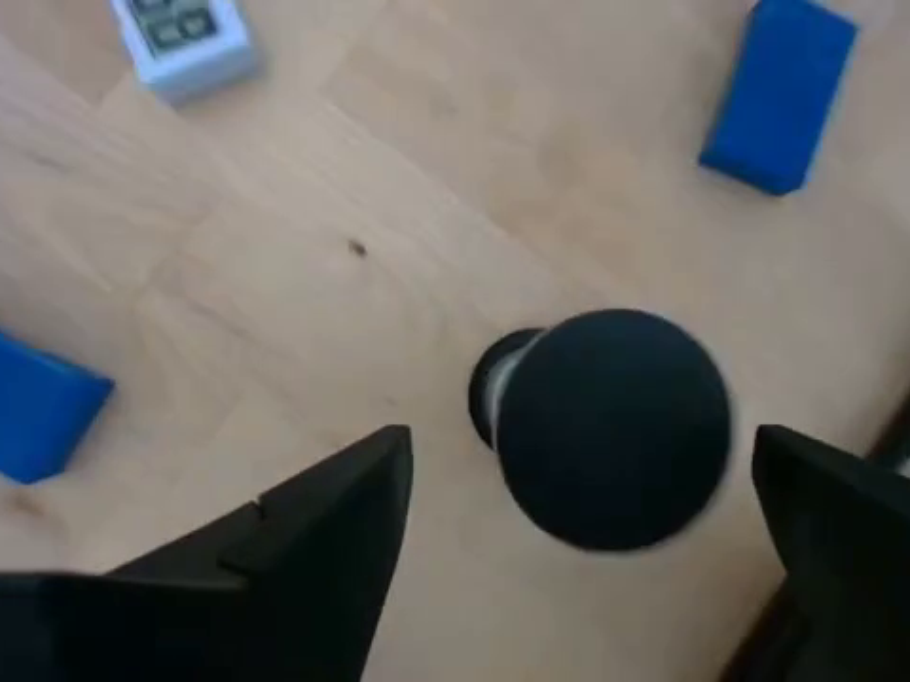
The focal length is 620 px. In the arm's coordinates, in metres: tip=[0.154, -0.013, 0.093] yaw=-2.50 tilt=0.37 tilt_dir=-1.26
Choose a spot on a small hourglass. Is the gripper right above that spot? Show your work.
Small hourglass: at (613, 427)
Spot straight below the gripper: (582, 447)
Offset right in the image ≈ 0.003 m
Offset up in the image ≈ 0.005 m
Image right, in the arm's axes = (cos(yaw), sin(yaw)) = (cos(-2.50), sin(-2.50)) = (-0.801, -0.598)
Image up, in the arm's axes = (-sin(yaw), cos(yaw)) = (0.598, -0.801)
Move = offset right * image right + offset up * image up = 0.003 * (-0.801, -0.598) + 0.005 * (0.598, -0.801) = (0.001, -0.006) m
New position = tip + move = (0.154, -0.013) + (0.001, -0.006) = (0.155, -0.019) m
Length of the move = sqrt(0.001^2 + (-0.006)^2) = 0.006 m
Lined up (within 0.02 m)? 0.006 < 0.02, so yes
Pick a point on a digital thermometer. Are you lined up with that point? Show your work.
Digital thermometer: at (184, 38)
Spot straight below the gripper: (582, 447)
Offset right in the image ≈ -0.105 m
Offset up in the image ≈ 0.112 m
Image right, in the arm's axes = (cos(yaw), sin(yaw)) = (cos(-2.50), sin(-2.50)) = (-0.801, -0.598)
Image up, in the arm's axes = (-sin(yaw), cos(yaw)) = (0.598, -0.801)
Move = offset right * image right + offset up * image up = -0.105 * (-0.801, -0.598) + 0.112 * (0.598, -0.801) = (0.151, -0.027) m
New position = tip + move = (0.154, -0.013) + (0.151, -0.027) = (0.305, -0.040) m
Length of the move = sqrt(0.151^2 + (-0.027)^2) = 0.153 m
Lined up (within 0.02 m)? 0.153 >= 0.02, so no
